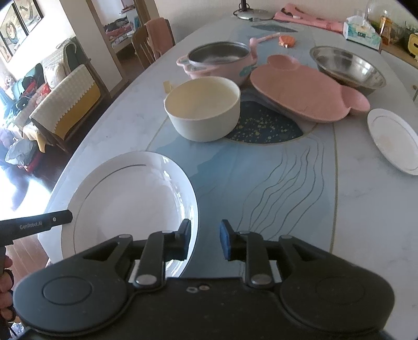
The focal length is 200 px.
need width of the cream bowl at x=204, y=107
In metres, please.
About 0.099 m
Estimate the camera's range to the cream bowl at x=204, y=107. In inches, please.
About 12.3 in
